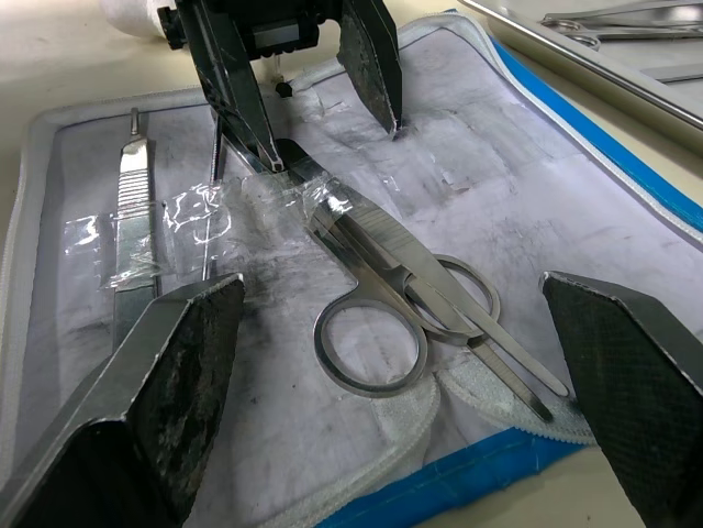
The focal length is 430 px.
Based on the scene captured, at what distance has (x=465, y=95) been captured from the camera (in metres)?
0.165

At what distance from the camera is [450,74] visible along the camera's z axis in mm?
172

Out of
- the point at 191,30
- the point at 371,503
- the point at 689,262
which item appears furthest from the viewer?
the point at 191,30

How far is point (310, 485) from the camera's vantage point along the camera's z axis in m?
0.079

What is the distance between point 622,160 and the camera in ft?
0.435

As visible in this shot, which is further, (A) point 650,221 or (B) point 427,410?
(A) point 650,221

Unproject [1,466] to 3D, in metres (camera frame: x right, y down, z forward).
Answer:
(-0.064, 0.038, 0.078)

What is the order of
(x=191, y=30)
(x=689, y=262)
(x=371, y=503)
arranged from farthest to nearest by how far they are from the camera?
(x=191, y=30) > (x=689, y=262) > (x=371, y=503)

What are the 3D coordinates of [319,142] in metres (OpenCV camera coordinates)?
(-0.012, -0.042, 0.152)

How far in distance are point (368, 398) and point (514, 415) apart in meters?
0.030

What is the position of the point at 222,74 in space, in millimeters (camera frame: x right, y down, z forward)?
(-41, -58, 134)

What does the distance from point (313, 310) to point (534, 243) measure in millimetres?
62

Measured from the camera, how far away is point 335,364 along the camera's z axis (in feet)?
0.313

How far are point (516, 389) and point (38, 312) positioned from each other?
0.359ft

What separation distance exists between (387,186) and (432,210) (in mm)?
17

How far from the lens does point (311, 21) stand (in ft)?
0.551

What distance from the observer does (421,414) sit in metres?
0.087

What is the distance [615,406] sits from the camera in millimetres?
71

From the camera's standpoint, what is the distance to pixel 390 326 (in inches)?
4.03

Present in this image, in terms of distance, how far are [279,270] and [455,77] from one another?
0.113m

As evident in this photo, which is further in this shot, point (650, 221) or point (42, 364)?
point (650, 221)

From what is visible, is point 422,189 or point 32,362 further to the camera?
point 422,189

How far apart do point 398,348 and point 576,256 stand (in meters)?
0.054
